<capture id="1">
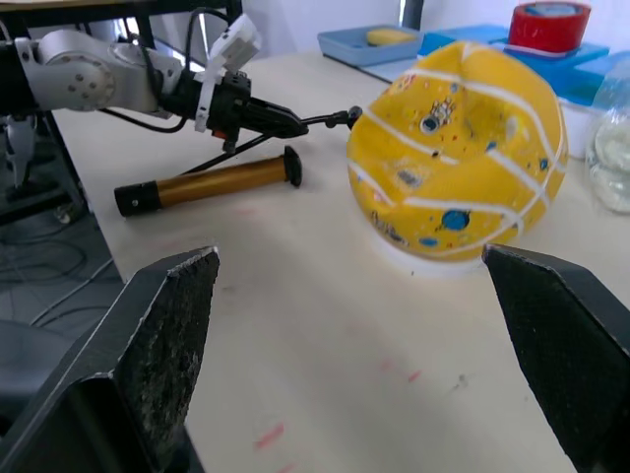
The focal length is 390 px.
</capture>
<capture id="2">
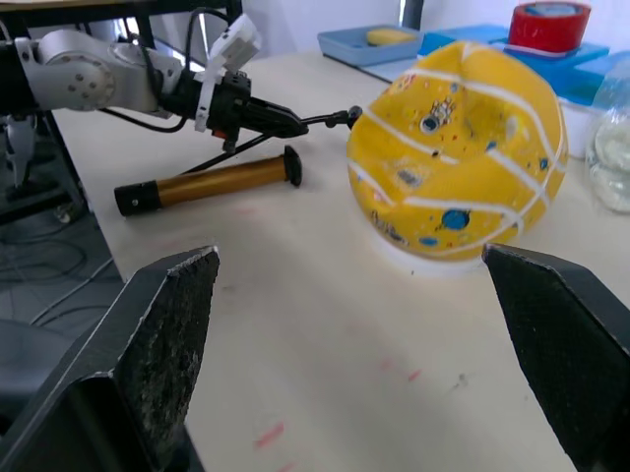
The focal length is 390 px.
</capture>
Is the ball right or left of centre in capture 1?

Right

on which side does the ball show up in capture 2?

Right

